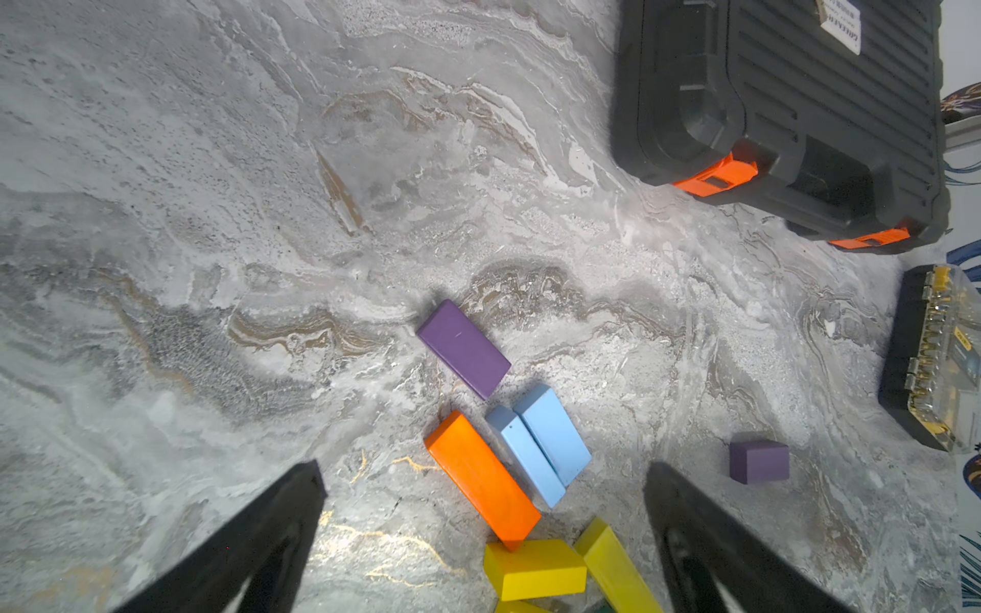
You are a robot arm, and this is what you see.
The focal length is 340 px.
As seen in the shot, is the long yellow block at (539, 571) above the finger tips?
No.
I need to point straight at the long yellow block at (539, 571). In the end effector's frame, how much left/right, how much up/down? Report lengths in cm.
The alignment correction needed for the long yellow block at (539, 571) in the gripper's frame is 3.5 cm to the right and 15.0 cm down.
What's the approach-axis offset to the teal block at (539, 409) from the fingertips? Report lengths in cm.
11.1 cm or so.
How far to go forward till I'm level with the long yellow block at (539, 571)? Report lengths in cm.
It's 5.2 cm.
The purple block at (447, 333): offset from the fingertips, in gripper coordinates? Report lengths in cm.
In the gripper's frame, the offset from the fingertips to the purple block at (447, 333) is 2.2 cm to the left, 3.0 cm down and 11.7 cm forward.
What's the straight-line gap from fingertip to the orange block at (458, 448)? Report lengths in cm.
The fingertips are 12.4 cm from the orange block at (458, 448).
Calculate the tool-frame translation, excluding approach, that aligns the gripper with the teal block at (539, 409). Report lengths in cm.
Aligning the claw with the teal block at (539, 409) in the gripper's own frame takes 3.8 cm to the right and 8.4 cm down.
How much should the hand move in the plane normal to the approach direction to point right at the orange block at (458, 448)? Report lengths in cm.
The sideways and vertical offset from the gripper's axis to the orange block at (458, 448) is 1.5 cm to the left and 8.8 cm down.
